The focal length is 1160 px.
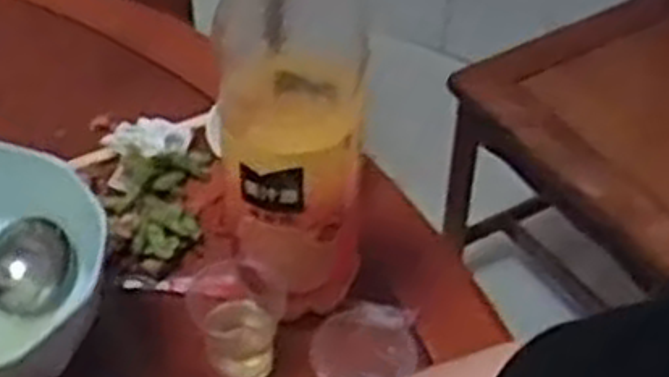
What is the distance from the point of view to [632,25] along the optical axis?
1513 mm

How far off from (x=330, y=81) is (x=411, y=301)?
0.661ft

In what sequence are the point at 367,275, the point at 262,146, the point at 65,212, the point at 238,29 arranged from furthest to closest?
1. the point at 238,29
2. the point at 367,275
3. the point at 65,212
4. the point at 262,146

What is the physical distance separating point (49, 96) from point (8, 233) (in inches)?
10.86

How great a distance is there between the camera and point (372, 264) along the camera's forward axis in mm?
888

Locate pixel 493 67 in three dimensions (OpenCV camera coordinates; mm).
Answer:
(185, -142, 1391)

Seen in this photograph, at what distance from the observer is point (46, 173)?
31.31 inches

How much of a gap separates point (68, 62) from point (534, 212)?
0.807 meters

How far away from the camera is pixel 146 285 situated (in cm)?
87.7

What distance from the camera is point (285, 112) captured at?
737 mm

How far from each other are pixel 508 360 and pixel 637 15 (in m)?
1.249

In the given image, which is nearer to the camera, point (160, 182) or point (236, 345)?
point (236, 345)

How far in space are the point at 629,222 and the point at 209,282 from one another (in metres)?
0.781

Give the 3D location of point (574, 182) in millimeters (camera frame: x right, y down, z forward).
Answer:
(290, -8, 1453)

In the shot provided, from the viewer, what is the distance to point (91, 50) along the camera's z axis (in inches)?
42.78

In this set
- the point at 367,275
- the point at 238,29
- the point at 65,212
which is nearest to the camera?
the point at 65,212

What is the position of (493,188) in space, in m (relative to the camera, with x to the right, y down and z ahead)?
(0.214, 0.000, 1.605)

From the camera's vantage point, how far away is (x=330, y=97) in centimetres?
77.8

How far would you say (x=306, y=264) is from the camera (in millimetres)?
874

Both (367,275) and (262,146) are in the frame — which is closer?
(262,146)

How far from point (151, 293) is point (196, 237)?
6.0 centimetres

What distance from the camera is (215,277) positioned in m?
0.871

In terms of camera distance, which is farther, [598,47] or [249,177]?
[598,47]
